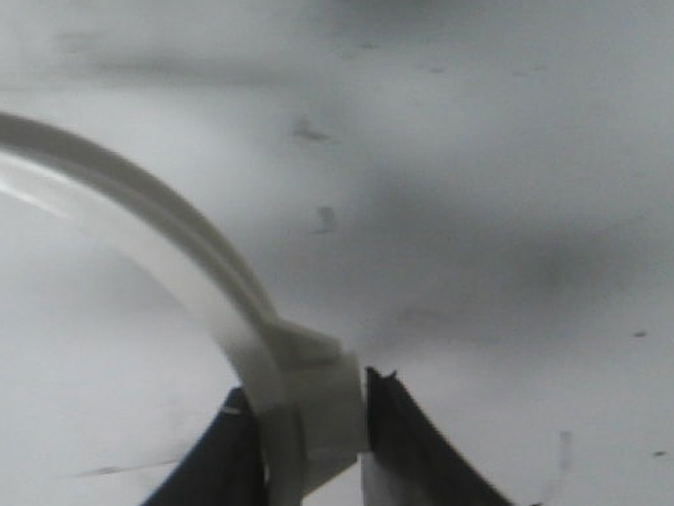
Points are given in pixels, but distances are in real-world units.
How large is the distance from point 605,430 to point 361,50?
153mm

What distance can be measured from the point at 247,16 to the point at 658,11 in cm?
11.7

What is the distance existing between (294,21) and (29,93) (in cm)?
7.3

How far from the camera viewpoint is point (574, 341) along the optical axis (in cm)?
21.9

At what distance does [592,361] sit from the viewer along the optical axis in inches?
8.73

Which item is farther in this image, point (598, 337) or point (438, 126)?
point (598, 337)

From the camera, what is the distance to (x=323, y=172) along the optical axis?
0.190 m

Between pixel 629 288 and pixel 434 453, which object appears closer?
pixel 434 453

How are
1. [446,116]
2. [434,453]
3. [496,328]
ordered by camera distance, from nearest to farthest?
[434,453], [446,116], [496,328]

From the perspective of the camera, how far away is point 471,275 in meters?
0.206

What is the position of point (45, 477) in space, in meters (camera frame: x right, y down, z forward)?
(-0.092, 0.071, 0.203)

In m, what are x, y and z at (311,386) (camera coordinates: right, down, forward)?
(-0.004, 0.022, 0.107)

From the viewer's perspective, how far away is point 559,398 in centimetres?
22.4

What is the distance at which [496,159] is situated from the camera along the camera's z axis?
0.197 m

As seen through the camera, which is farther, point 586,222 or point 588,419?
point 588,419

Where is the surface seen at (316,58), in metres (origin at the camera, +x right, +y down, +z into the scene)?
(-0.006, -0.054, 0.181)

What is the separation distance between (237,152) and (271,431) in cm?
10.8

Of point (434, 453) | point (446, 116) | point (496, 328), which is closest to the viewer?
point (434, 453)

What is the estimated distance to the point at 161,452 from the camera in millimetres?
207

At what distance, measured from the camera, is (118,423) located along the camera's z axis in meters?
0.202

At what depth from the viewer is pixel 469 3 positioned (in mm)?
183

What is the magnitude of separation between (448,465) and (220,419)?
3.5cm

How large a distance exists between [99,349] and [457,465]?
141 mm
